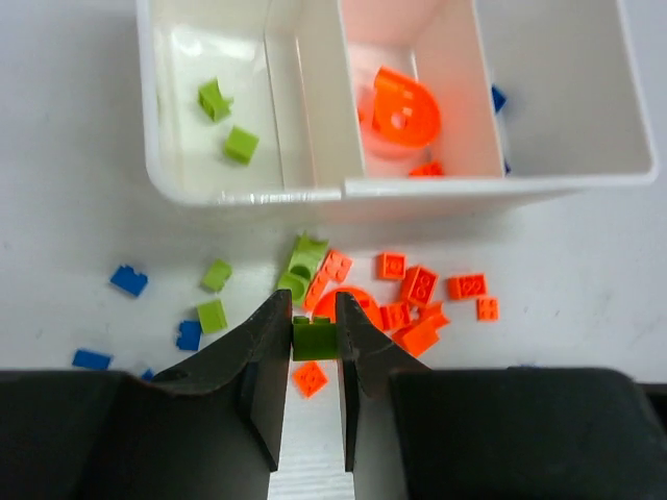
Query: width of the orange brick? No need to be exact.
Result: Around 2 cm
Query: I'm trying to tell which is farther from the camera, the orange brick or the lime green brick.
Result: The orange brick
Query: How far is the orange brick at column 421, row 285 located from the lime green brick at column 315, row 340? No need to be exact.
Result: Around 15 cm
